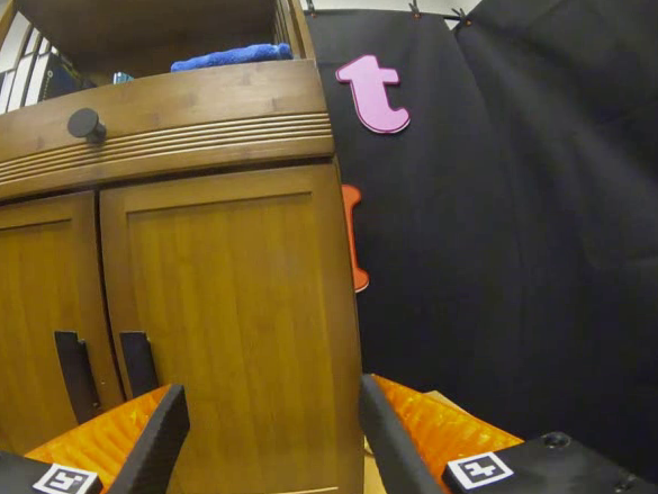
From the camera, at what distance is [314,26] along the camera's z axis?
104.8cm

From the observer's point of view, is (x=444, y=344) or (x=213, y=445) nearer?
(x=213, y=445)

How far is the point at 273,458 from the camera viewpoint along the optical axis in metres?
0.379

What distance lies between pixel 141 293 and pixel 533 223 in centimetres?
105.3

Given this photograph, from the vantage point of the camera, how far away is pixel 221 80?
398mm

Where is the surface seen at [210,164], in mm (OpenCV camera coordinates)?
(-130, -105, 377)

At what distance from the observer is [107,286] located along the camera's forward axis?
35.3cm

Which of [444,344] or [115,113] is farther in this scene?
[444,344]

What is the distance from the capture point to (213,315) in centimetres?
37.3

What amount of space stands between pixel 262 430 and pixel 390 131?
3.204 ft

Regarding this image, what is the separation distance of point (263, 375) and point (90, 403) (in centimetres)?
21.5

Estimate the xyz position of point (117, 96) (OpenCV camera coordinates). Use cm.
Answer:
(-26.8, -22.5, 37.1)

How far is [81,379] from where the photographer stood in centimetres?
31.8

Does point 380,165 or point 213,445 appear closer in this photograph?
point 213,445

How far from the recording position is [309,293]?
0.391 meters

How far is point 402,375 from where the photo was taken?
1.039 metres

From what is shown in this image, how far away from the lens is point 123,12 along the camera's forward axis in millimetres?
551

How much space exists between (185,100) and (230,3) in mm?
460

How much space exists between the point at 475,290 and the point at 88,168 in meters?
1.052

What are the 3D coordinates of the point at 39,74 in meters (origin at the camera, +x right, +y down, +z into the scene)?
(-0.490, -0.346, 0.407)

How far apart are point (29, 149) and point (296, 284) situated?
0.405 m

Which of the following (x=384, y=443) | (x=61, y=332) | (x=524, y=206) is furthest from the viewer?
(x=524, y=206)

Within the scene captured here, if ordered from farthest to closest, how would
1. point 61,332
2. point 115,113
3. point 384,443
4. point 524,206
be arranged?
point 524,206 → point 115,113 → point 61,332 → point 384,443
